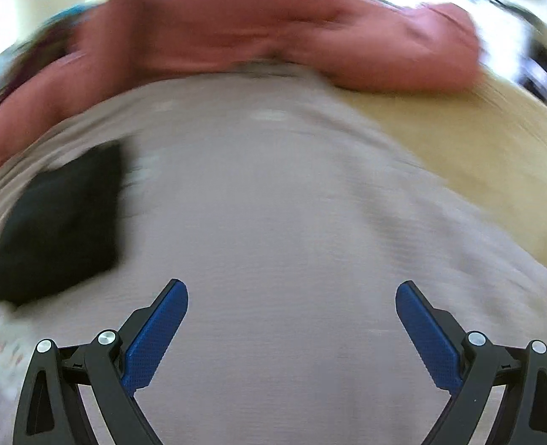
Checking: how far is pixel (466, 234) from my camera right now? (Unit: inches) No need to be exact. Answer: ~7 inches.
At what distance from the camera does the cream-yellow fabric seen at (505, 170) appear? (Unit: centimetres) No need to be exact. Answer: ~23 centimetres.
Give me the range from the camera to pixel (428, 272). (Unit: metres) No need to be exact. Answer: ~0.15 metres.
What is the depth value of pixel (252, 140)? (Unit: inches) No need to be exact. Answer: ~12 inches.
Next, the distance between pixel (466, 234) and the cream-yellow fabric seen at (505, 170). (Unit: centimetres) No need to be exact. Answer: ~18 centimetres.
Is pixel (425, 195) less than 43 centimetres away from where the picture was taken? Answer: Yep.
